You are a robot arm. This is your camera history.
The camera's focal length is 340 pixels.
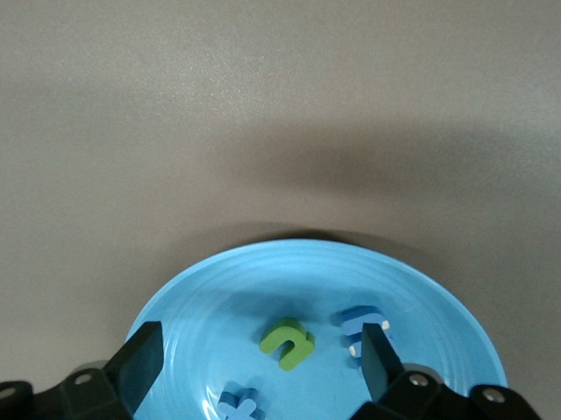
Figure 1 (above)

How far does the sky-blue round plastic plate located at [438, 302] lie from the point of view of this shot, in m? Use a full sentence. The distance from the camera to the sky-blue round plastic plate located at [438, 302] comes out to 0.159 meters.
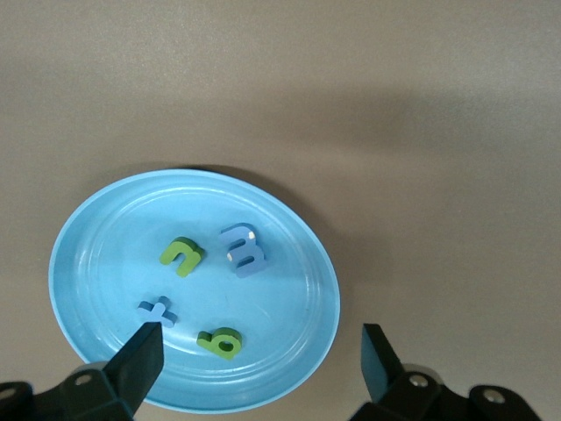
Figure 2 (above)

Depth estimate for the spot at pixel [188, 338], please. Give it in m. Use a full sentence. The depth at the spot at pixel [188, 338] is 0.270 meters.
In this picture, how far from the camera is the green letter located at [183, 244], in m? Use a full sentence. From the lens, the green letter located at [183, 244] is about 0.231 meters away.
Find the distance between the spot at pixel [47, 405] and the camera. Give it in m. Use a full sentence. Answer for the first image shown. Along the camera's viewing axis, the spot at pixel [47, 405] is 0.100 meters out.
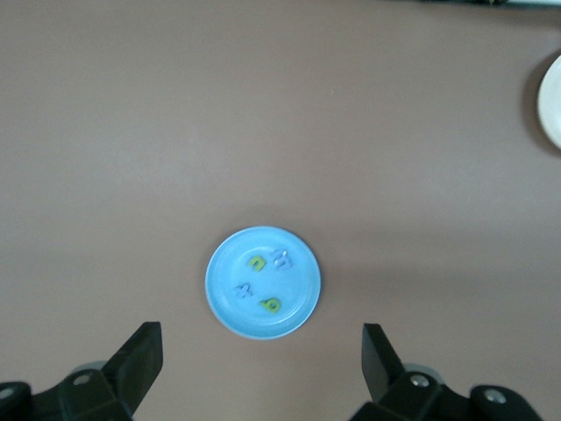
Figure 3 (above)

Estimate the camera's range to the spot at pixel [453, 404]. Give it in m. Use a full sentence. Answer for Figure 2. The estimated depth of the spot at pixel [453, 404] from the camera is 0.100 meters.
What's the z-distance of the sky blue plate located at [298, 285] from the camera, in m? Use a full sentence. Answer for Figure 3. The camera sees the sky blue plate located at [298, 285] at a depth of 0.613 meters.
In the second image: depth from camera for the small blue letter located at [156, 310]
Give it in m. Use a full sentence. From the lens, the small blue letter located at [156, 310] is about 0.252 meters away.
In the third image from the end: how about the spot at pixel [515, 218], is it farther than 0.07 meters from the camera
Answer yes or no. yes
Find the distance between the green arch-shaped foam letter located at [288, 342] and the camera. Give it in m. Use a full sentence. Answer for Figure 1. The green arch-shaped foam letter located at [288, 342] is at a depth of 0.188 meters.
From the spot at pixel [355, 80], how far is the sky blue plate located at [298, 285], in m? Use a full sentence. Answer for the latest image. Taking depth into account, the spot at pixel [355, 80] and the sky blue plate located at [298, 285] are 0.378 meters apart.
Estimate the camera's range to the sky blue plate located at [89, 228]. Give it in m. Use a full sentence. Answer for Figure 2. The picture puts the sky blue plate located at [89, 228] at a depth of 0.225 meters.
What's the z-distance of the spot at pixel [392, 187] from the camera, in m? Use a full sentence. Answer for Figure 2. The z-distance from the camera to the spot at pixel [392, 187] is 0.228 meters.
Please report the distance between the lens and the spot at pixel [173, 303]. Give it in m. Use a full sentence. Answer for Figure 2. The spot at pixel [173, 303] has a depth from the camera of 0.259 meters.
